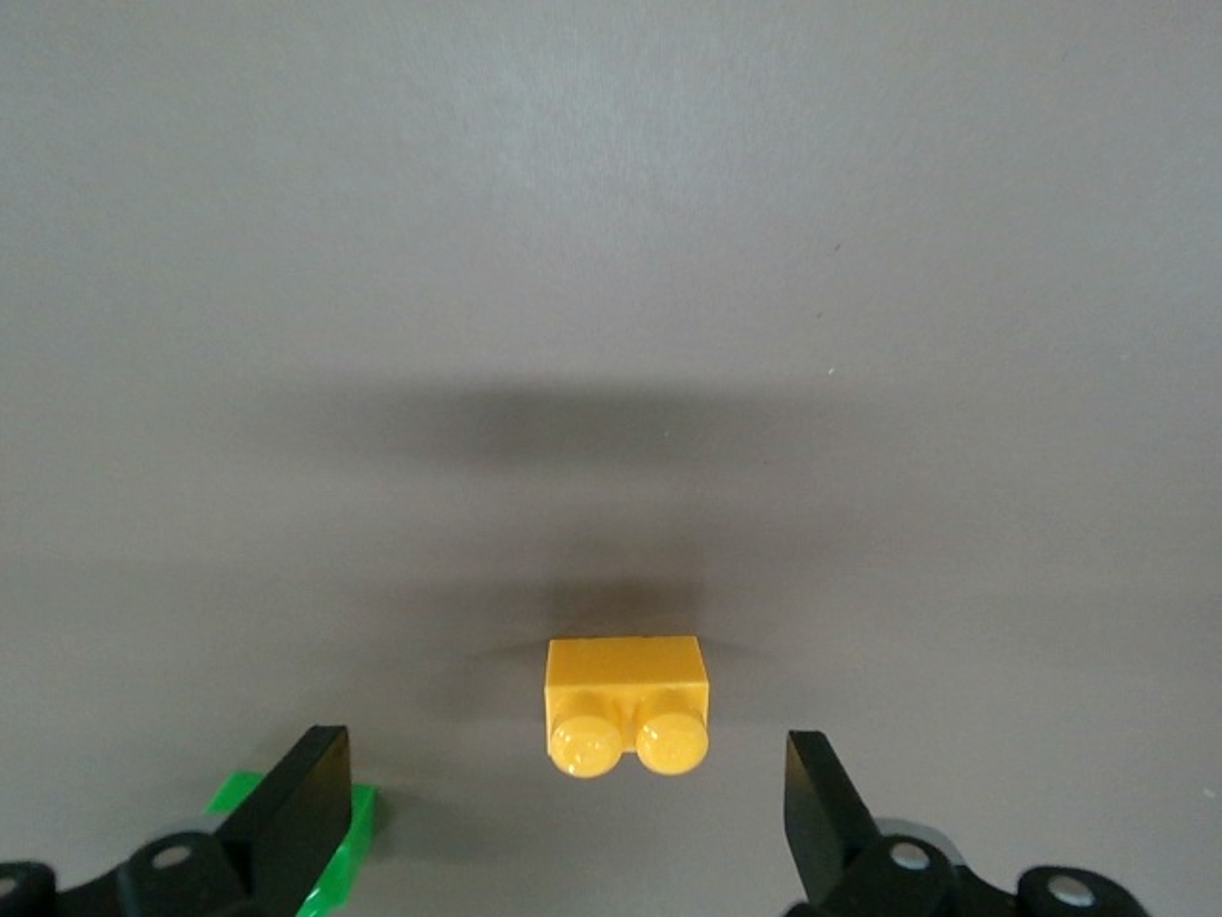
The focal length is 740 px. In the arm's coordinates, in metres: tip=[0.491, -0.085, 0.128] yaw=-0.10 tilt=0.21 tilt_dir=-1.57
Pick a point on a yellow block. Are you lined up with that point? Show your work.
Yellow block: at (621, 696)
Spot straight below the gripper: (582, 523)
Offset right in the picture ≈ 0.014 m
Offset up in the picture ≈ -0.056 m
Picture right, in the arm's axes = (cos(yaw), sin(yaw)) = (cos(-0.10), sin(-0.10)) = (0.995, -0.100)
Picture up, in the arm's axes = (-sin(yaw), cos(yaw)) = (0.100, 0.995)
Move = offset right * picture right + offset up * picture up = 0.014 * (0.995, -0.100) + (-0.056) * (0.100, 0.995) = (0.008, -0.057) m
Goal = tip + move = (0.491, -0.085) + (0.008, -0.057) = (0.499, -0.142) m
Distance to move = sqrt(0.008^2 + (-0.057)^2) = 0.058 m
Lined up (within 0.02 m)? 0.058 >= 0.02, so no
